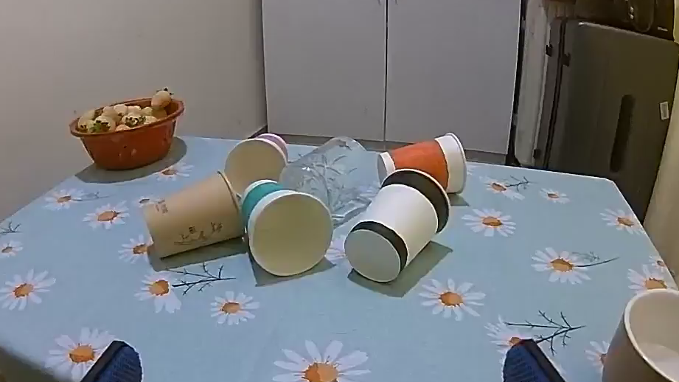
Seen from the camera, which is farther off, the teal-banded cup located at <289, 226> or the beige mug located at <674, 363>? Looks like the teal-banded cup.
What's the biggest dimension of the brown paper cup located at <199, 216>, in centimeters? I'd put the brown paper cup located at <199, 216> at 9 centimeters.
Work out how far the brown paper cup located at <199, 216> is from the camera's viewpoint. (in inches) 16 inches from the camera.
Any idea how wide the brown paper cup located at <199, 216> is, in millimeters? Best guess: 57 millimeters.
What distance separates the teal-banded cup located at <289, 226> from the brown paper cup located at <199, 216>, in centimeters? Somewhere around 9 centimeters.
